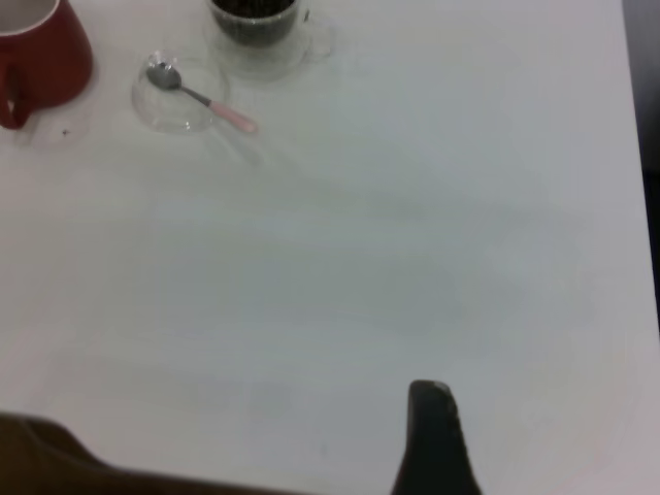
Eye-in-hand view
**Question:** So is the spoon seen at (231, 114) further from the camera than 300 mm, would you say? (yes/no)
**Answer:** Yes.

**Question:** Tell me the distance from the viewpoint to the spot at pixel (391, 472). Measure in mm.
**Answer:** 443

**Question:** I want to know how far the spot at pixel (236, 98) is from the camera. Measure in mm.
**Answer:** 580

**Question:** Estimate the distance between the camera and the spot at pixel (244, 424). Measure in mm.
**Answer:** 452

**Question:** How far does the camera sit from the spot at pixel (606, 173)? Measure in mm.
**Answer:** 564

